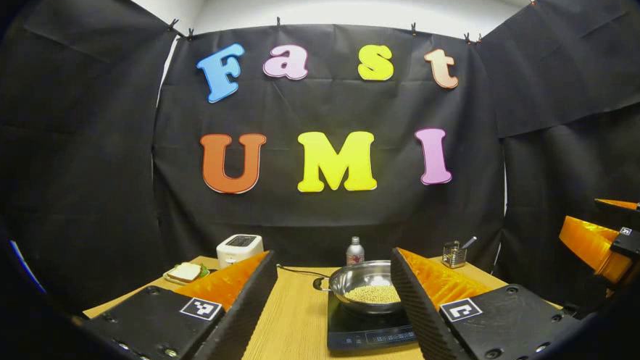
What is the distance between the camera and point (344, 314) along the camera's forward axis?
1.512 feet

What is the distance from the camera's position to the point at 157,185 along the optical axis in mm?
923

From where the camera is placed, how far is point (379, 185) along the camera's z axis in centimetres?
99.9

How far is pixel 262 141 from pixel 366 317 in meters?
0.852

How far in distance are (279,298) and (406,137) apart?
906 mm

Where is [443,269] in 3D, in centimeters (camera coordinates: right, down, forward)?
(6.7, 6.0, 10.9)

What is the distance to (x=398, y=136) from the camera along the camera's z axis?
3.280ft

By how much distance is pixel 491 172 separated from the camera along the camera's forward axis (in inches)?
37.26

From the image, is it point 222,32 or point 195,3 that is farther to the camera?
point 195,3

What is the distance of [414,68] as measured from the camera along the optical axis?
100.3 cm

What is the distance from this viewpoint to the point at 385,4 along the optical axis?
1253mm

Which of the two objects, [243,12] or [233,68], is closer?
[233,68]

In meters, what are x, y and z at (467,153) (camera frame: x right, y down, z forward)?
(0.718, -0.132, 0.959)

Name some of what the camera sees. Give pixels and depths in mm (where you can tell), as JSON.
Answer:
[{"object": "steel pot", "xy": [367, 278], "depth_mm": 557}, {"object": "utensil", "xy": [456, 254], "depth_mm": 687}, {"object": "sandwich", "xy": [185, 271], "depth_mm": 647}, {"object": "black induction cooktop", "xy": [362, 332]}, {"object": "white toaster", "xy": [240, 248], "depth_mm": 699}, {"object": "small bottle", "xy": [354, 249], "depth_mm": 720}]

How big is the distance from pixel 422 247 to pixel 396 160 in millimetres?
475

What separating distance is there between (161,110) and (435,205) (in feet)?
4.739

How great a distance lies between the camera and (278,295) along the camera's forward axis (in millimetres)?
637
